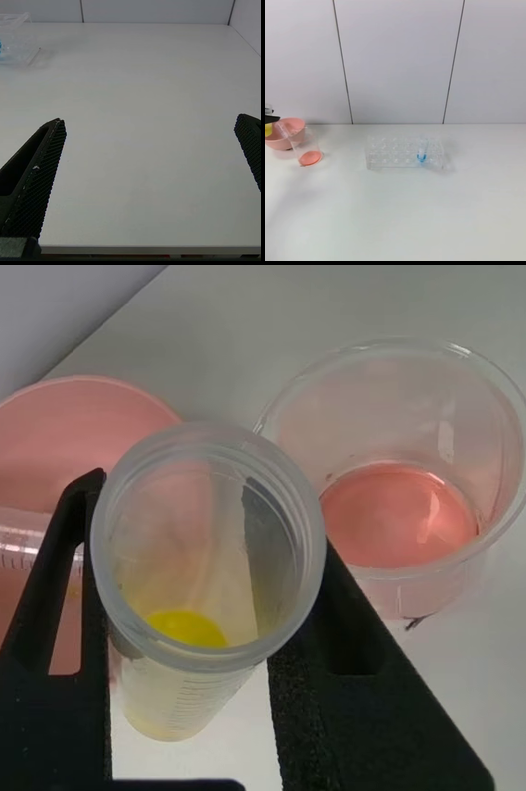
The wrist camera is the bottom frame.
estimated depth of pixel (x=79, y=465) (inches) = 12
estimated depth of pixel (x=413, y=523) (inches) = 12
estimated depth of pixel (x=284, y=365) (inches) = 13
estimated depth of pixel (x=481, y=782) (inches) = 3
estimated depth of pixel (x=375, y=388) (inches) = 9
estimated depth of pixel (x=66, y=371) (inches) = 14
